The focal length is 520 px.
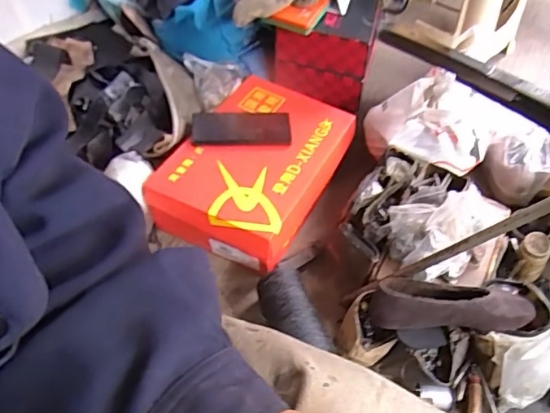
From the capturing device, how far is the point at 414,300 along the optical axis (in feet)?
2.159

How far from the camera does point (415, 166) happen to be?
867 mm

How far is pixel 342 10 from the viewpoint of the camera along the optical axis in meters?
0.905

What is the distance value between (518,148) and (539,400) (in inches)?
17.02

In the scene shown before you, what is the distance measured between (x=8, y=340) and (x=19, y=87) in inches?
5.58

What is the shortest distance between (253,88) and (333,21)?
17.9cm

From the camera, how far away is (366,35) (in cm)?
84.8

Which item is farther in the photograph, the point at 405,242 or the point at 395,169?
the point at 395,169

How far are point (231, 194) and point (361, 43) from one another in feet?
1.091

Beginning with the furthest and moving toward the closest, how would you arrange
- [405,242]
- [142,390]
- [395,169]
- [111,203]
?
[395,169]
[405,242]
[111,203]
[142,390]

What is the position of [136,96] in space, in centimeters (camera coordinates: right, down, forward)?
(-20.7, -17.4, 89.8)

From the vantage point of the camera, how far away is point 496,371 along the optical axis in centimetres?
70.6

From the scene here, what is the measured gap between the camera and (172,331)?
0.914ft

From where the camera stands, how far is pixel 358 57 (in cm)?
88.6

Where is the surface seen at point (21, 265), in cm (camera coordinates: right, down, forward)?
(-10.7, 2.7, 25.9)

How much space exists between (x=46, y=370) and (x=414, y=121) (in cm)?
68.7

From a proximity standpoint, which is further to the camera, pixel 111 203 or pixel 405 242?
pixel 405 242

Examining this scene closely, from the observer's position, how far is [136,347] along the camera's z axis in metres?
0.275

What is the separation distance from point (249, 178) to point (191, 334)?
1.819 feet

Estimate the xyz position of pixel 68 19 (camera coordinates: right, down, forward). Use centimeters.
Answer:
(-33.0, -31.4, 97.8)

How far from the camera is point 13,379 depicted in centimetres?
28.1

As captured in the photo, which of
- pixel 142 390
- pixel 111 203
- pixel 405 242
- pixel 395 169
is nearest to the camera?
pixel 142 390

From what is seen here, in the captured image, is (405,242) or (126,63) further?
(126,63)
